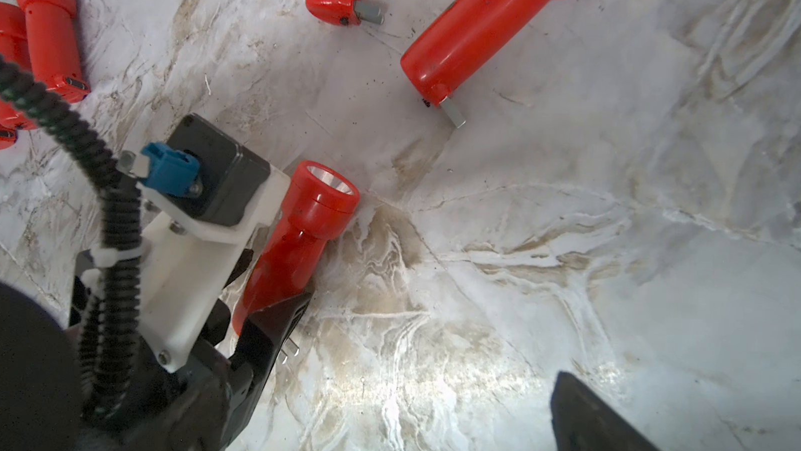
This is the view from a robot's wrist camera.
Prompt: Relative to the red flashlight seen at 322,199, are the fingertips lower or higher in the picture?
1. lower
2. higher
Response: 1. lower

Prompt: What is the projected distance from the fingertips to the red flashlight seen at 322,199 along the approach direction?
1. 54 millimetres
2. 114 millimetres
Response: 2. 114 millimetres

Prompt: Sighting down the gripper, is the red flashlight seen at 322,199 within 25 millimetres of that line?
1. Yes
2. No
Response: 2. No

